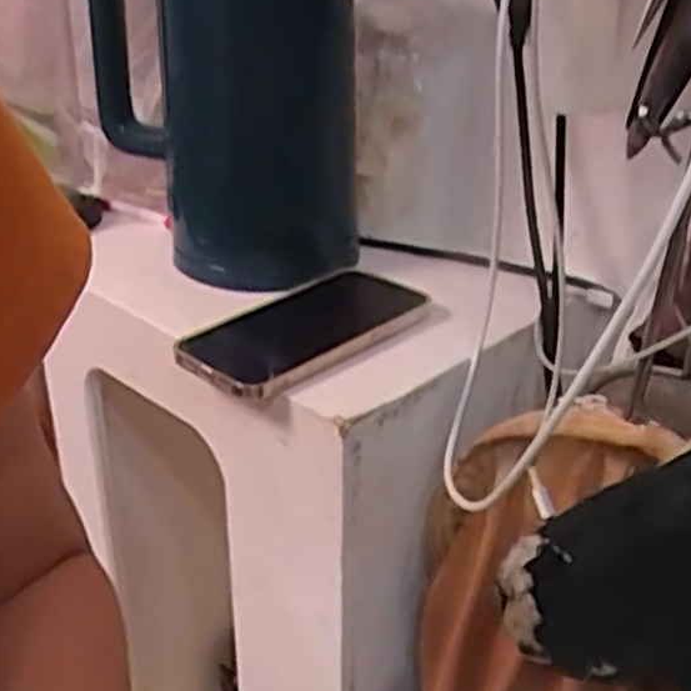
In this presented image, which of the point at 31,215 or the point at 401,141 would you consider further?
the point at 401,141

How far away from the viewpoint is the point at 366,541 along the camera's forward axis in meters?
0.564

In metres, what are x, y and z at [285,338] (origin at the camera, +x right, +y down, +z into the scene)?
(-0.037, -0.005, 0.577)

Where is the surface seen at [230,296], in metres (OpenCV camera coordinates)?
(-0.082, -0.035, 0.653)

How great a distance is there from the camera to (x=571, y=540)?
0.346 metres

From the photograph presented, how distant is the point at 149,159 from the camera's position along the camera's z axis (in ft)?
2.293

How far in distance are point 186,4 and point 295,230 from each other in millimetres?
171

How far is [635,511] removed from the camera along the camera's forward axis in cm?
34.8

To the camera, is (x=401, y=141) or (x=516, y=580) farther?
(x=401, y=141)

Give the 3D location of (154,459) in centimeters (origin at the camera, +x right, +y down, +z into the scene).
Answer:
(-18.0, 10.7, 86.7)

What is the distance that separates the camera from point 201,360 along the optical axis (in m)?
0.541

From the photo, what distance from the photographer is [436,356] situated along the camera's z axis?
0.566 meters

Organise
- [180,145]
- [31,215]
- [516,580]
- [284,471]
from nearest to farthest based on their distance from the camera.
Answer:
[31,215] < [516,580] < [284,471] < [180,145]

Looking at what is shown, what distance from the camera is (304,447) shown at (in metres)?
0.529

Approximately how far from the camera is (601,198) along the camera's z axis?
0.626 meters

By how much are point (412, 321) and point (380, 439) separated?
10.5 centimetres

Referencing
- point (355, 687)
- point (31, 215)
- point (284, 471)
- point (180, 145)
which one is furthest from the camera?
point (180, 145)

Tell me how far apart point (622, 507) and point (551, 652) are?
0.059 meters

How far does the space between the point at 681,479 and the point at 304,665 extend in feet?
1.150

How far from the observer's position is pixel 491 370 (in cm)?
58.7

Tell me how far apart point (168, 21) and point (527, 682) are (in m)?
0.489

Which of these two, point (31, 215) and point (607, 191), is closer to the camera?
point (31, 215)

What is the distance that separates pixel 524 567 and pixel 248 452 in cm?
25.4
